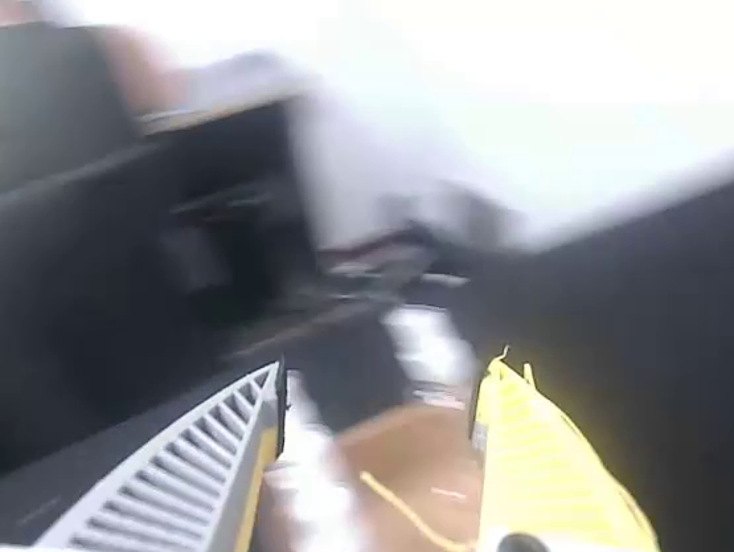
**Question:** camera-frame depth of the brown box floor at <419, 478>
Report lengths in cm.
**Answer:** roughly 45.0 centimeters

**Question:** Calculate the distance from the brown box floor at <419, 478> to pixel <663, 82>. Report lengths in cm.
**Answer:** roughly 71.5 centimeters

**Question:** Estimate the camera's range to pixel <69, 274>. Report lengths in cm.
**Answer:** roughly 69.2 centimeters

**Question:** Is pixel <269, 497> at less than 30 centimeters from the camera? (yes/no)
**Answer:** no

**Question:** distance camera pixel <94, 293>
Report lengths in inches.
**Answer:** roughly 27.9 inches

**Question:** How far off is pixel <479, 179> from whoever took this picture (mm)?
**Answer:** roughly 1451 millimeters

